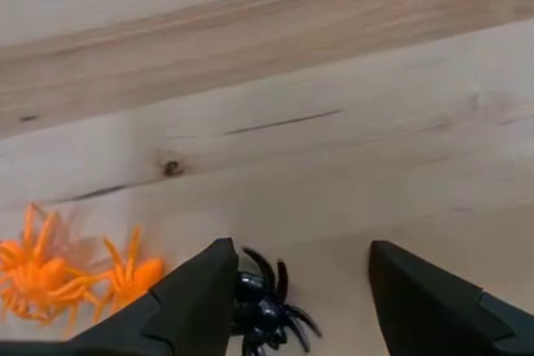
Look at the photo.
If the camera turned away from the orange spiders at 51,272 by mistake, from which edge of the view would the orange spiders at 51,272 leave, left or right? left
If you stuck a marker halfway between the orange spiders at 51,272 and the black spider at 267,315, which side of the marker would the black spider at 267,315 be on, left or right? right
